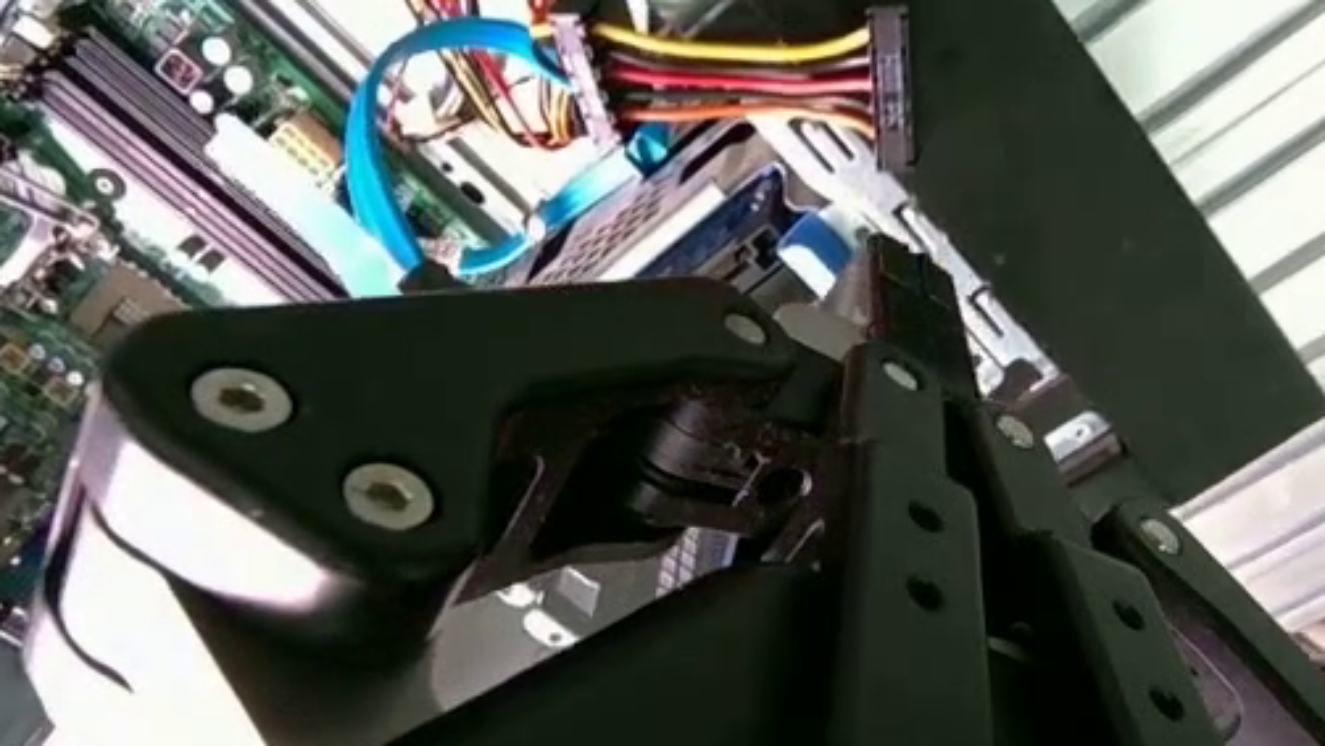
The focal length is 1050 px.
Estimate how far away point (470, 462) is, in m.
0.078
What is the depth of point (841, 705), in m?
0.069
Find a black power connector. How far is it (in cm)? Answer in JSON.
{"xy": [883, 75], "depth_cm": 14.9}
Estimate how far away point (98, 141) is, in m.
0.326
